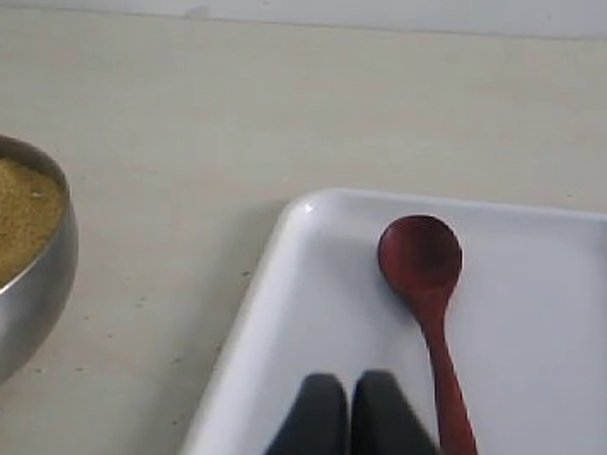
> What distance separates the point at <130, 150> from the camera? [mm] No need to be exact.
From the viewpoint of this photo, the point at <130, 150> is 525 mm away.
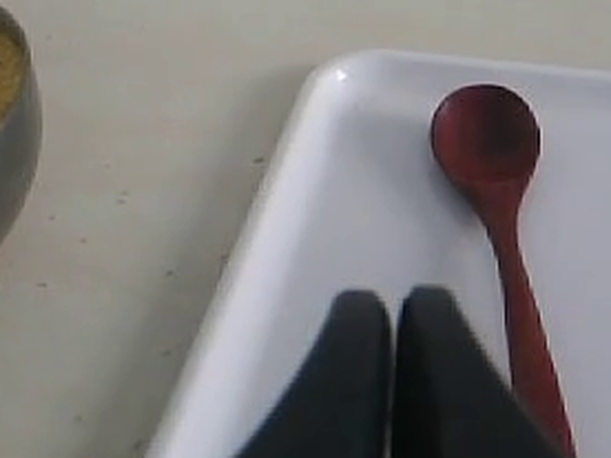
> What distance separates the point at <572, 162> from the camera? [mm] No need to be exact.
From the viewpoint of this photo, the point at <572, 162> is 416 mm away.
